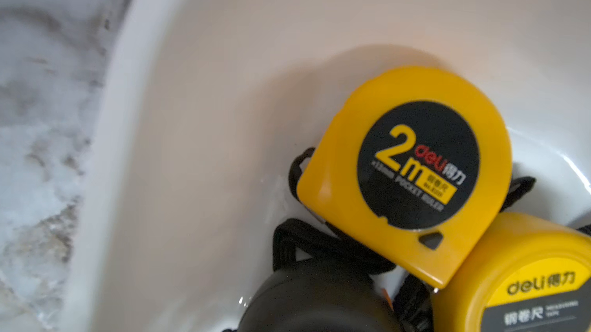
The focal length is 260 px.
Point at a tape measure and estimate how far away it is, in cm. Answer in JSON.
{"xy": [407, 175], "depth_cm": 7.7}
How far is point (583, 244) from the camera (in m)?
0.082
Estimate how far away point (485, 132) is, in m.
0.075
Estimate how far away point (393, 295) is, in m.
0.111
